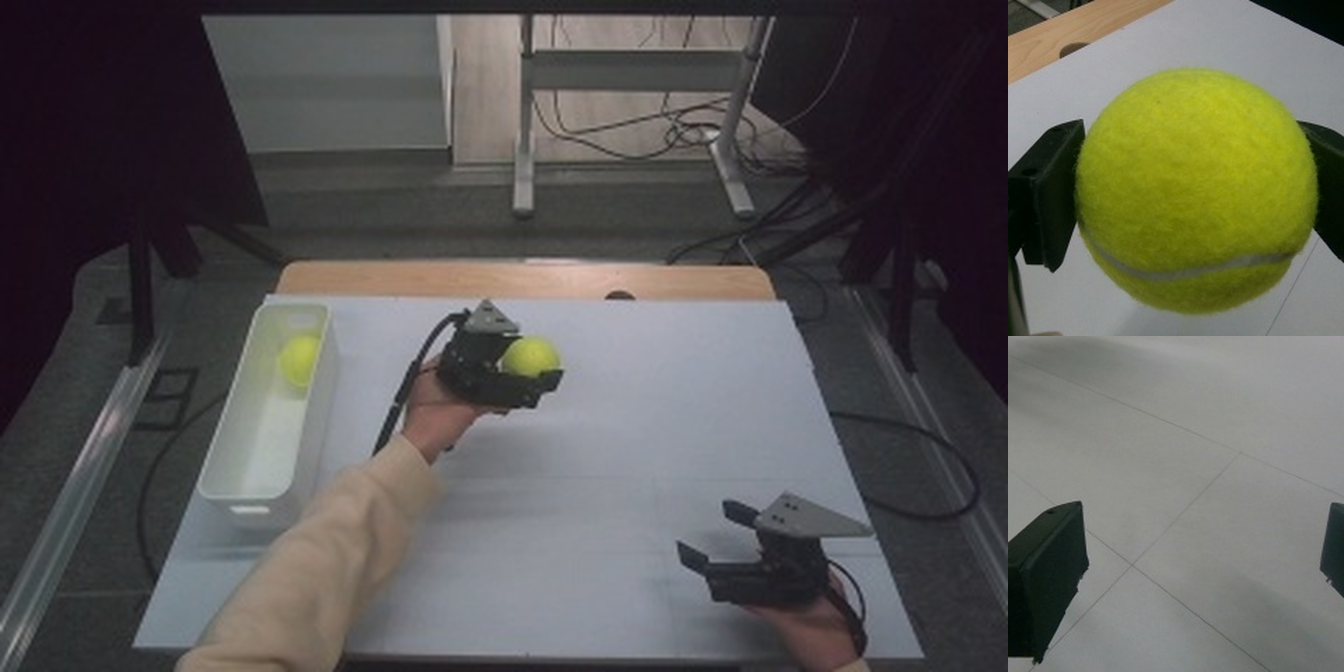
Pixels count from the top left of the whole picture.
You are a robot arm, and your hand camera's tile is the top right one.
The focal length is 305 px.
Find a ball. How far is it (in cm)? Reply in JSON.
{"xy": [1196, 189], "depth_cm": 7.0}
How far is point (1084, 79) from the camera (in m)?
0.311
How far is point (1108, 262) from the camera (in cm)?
8.3
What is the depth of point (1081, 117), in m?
0.281
